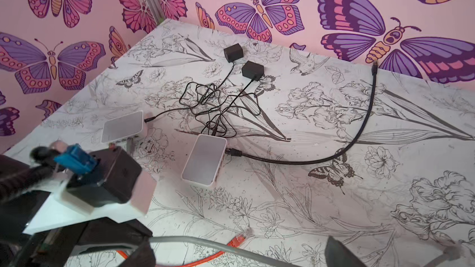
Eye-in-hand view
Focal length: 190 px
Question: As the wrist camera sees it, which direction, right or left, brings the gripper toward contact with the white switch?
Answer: Left

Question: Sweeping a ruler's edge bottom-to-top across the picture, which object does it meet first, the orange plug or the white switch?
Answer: The orange plug

